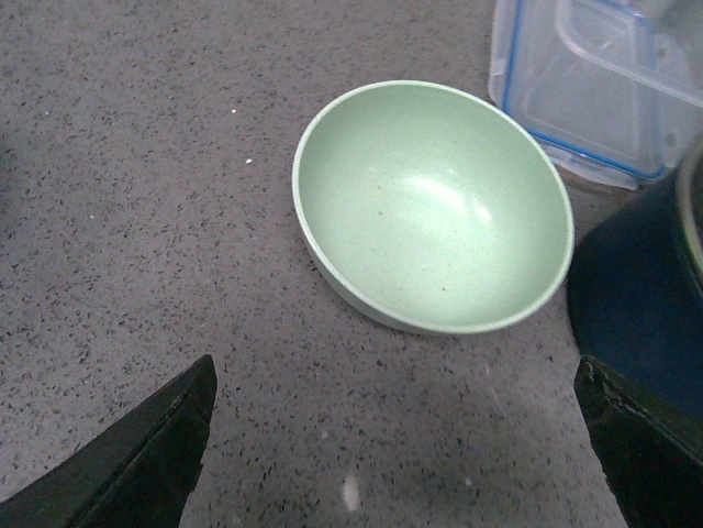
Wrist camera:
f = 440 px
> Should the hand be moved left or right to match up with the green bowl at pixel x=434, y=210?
right
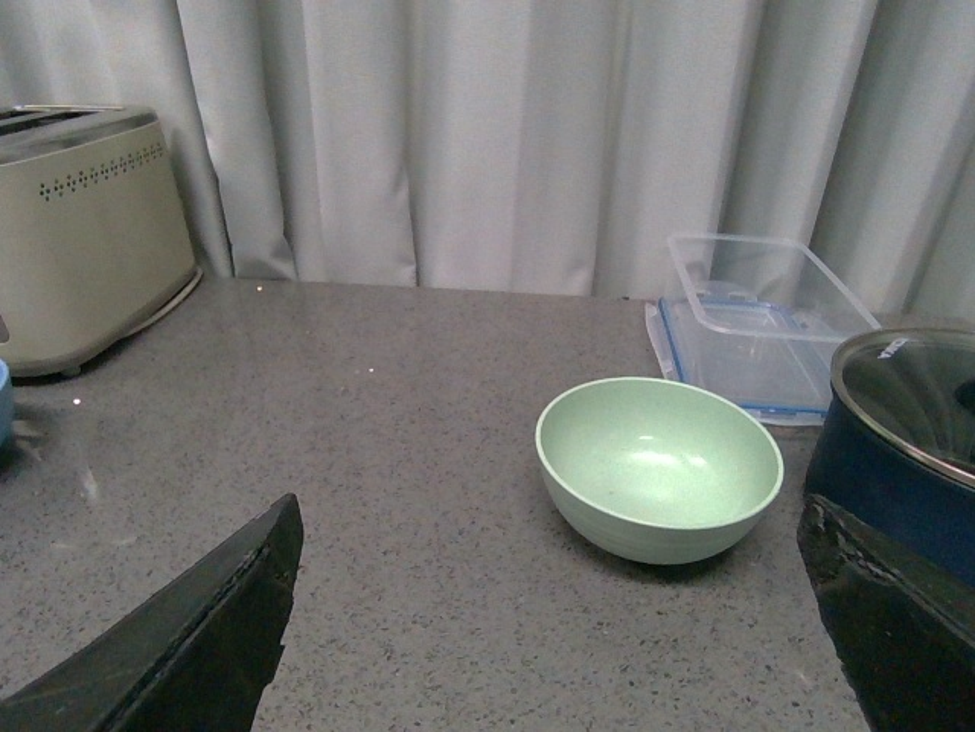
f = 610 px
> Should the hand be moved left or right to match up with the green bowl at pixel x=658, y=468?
right
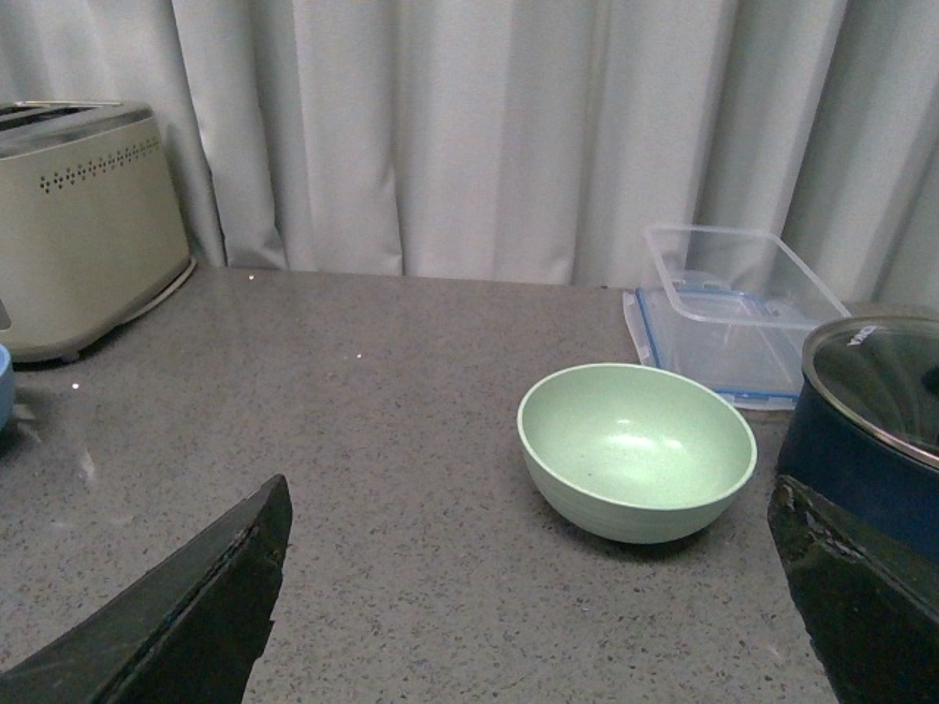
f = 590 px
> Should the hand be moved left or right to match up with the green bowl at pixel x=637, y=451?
right
